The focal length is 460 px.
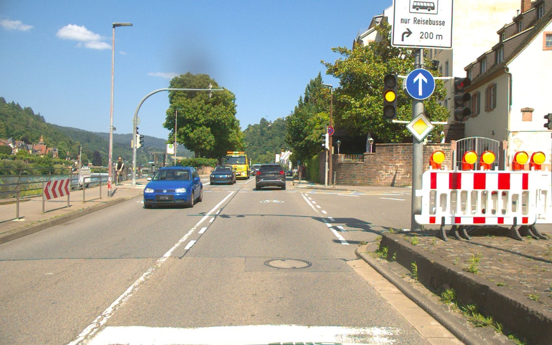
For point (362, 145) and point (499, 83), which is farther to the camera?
point (362, 145)

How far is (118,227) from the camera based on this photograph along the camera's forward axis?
11.1 m

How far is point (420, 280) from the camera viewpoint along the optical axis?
238 inches

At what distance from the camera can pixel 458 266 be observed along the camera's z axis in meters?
5.27

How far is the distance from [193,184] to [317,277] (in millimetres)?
11200

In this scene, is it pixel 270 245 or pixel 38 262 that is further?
pixel 270 245

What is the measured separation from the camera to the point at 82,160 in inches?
960

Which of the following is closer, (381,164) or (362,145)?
(381,164)

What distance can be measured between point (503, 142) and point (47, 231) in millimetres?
25081

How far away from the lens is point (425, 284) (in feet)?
19.1

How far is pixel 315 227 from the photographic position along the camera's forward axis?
37.1ft

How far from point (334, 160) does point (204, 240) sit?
22891 millimetres

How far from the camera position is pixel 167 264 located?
7.07 meters

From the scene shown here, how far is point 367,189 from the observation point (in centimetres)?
2490

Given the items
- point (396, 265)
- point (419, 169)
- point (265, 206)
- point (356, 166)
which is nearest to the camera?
point (396, 265)

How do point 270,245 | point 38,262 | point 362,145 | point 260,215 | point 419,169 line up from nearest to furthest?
point 38,262 < point 270,245 < point 260,215 < point 419,169 < point 362,145

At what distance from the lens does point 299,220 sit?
12.6 metres

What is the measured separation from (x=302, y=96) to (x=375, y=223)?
4444 cm

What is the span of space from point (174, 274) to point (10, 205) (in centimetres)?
1034

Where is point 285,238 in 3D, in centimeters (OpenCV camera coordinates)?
(9, 135, 956)

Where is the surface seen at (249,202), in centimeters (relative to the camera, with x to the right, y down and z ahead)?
(-118, 121, 1788)

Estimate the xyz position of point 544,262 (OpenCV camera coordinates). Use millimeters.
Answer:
(3140, 1052, 5520)

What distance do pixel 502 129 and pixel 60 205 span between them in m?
24.8
